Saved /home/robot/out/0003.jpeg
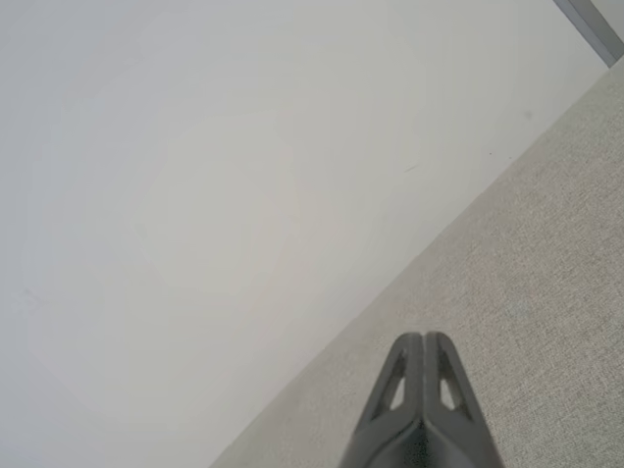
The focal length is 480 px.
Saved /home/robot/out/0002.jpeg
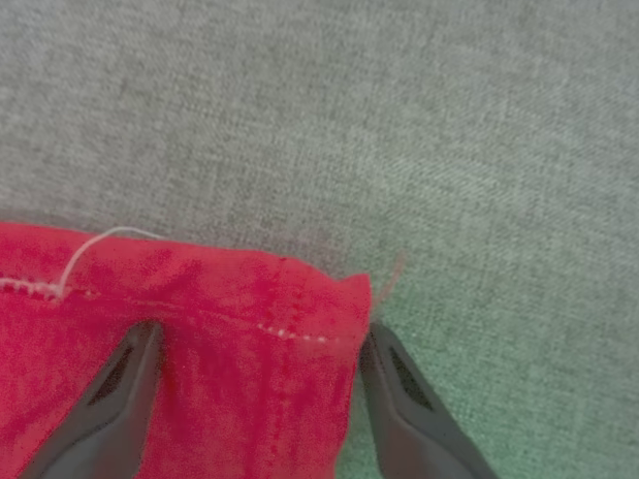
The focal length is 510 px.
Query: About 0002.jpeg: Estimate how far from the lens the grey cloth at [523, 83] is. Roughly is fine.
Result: Roughly 12 centimeters
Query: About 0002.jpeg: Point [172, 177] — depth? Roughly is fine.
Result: Roughly 11 centimeters
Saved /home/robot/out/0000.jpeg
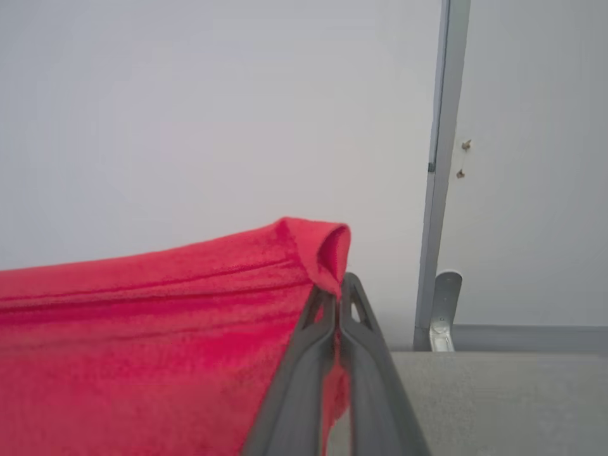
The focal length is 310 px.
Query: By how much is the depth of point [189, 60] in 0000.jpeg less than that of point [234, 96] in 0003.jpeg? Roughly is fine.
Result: 21 centimeters
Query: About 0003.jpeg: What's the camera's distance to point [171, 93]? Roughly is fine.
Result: Roughly 56 centimeters
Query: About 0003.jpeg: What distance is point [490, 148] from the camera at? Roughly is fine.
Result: Roughly 56 centimeters
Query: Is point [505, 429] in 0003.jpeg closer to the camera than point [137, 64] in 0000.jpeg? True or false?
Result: True
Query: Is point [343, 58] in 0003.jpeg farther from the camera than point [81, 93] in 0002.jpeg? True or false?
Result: True
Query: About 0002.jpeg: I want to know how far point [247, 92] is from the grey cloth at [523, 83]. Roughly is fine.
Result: Roughly 6 centimeters
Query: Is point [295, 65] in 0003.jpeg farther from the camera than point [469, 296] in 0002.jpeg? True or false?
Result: True
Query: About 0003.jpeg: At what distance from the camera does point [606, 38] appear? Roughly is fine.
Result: Roughly 51 centimeters
